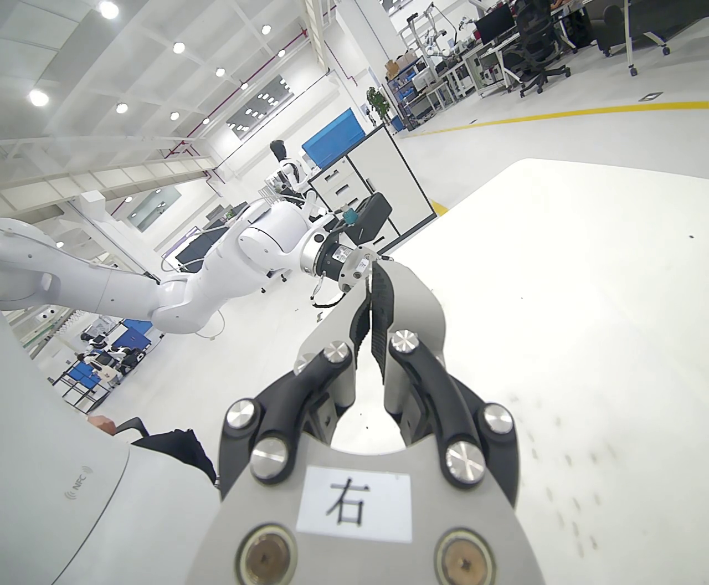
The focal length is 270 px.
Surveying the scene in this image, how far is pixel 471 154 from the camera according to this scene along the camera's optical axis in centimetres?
310.2

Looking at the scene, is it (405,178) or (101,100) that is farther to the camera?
(101,100)

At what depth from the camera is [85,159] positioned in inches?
173.11

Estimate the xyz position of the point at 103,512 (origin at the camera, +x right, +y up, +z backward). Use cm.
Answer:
(-28.6, -26.7, -24.9)

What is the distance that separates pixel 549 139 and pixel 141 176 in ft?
23.714

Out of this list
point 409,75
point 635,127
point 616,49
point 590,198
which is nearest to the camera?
point 590,198

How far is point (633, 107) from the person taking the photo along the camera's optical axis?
1.705 meters

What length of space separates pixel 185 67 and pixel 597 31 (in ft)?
20.384

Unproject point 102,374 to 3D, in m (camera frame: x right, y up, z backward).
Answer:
(-4.796, -1.863, -4.537)

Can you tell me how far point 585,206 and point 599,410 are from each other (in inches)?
11.98

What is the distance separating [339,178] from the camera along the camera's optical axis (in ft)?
7.355

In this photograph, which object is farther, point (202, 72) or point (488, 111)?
point (202, 72)

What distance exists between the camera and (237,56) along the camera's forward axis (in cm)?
518.1

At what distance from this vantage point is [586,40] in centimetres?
348.1

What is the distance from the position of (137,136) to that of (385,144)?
591.8 cm

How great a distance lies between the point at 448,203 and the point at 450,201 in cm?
3.0

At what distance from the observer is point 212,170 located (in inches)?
250.44

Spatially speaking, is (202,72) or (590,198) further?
(202,72)

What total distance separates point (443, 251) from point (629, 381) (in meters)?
0.362

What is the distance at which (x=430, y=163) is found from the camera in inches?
152.10

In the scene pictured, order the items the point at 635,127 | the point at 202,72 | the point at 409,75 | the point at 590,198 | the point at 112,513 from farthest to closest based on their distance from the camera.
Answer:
the point at 409,75 > the point at 202,72 > the point at 635,127 > the point at 590,198 > the point at 112,513

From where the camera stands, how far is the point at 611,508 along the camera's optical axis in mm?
152

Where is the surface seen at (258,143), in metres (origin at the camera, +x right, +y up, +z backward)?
(-2.311, 3.134, -6.109)
